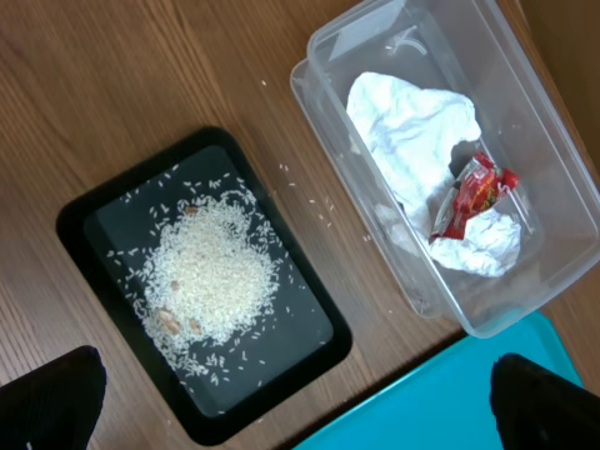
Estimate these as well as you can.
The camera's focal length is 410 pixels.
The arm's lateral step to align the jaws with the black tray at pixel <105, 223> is 19.8 cm to the left.
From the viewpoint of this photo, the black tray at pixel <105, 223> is 40.8 cm away.
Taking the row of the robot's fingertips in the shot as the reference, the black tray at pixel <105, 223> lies above it.
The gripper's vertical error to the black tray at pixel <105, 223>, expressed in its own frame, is 10.4 cm down.
